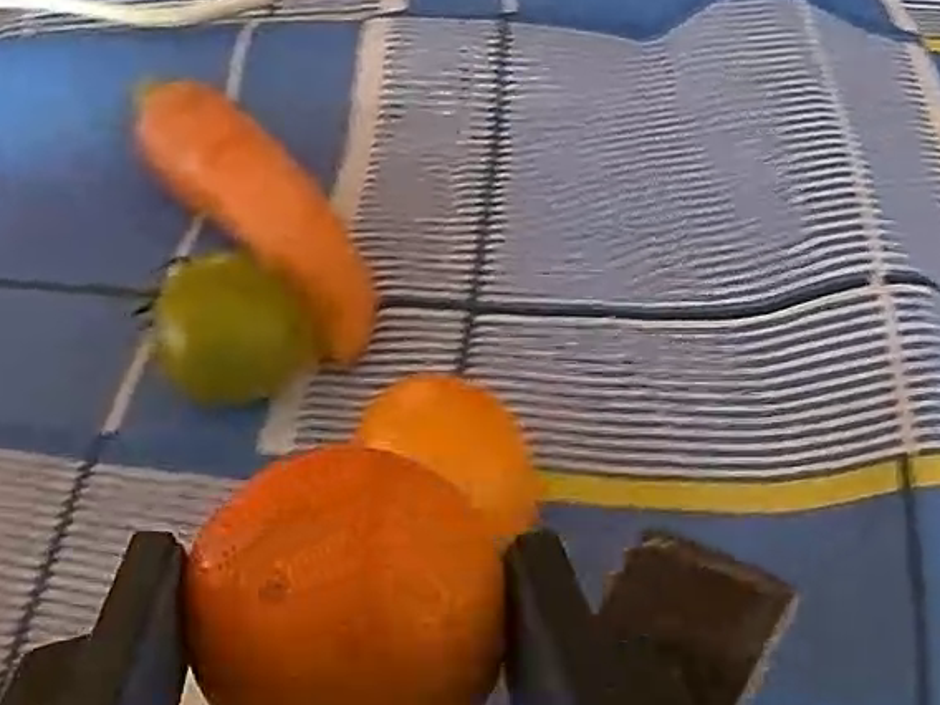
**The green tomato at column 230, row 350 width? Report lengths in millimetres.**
36 millimetres

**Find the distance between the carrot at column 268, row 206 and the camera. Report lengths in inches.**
9.5 inches

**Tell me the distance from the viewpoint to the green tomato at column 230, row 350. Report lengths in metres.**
0.213 metres

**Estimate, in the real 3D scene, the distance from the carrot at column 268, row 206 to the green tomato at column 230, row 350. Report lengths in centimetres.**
4.3 centimetres

